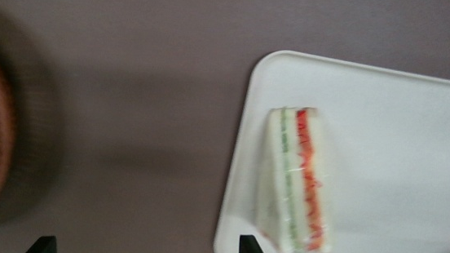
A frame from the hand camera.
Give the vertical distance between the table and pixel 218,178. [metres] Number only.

0.000

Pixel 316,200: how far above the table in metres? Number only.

0.083

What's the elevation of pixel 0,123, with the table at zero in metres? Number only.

0.053

